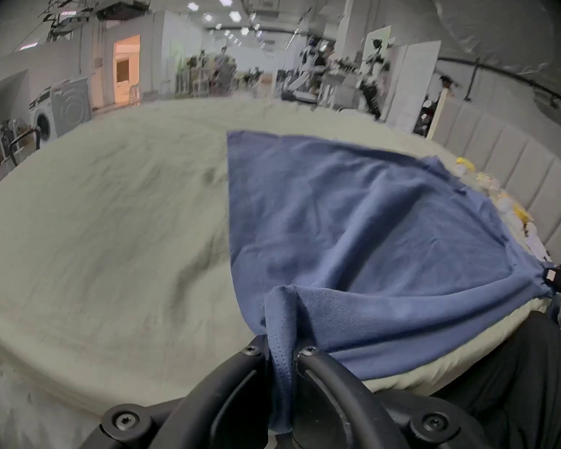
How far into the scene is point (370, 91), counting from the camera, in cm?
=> Estimated at 237.1 centimetres.
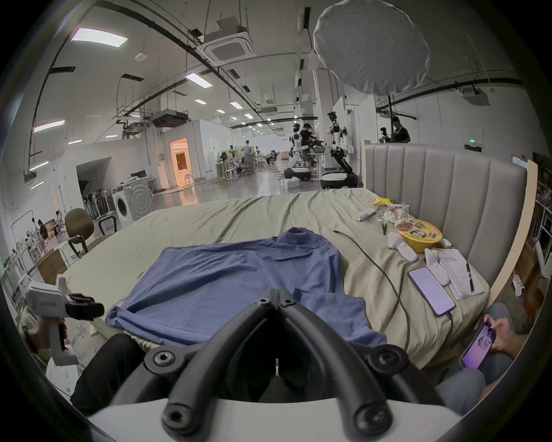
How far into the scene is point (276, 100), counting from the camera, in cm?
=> Estimated at 637.6 centimetres.
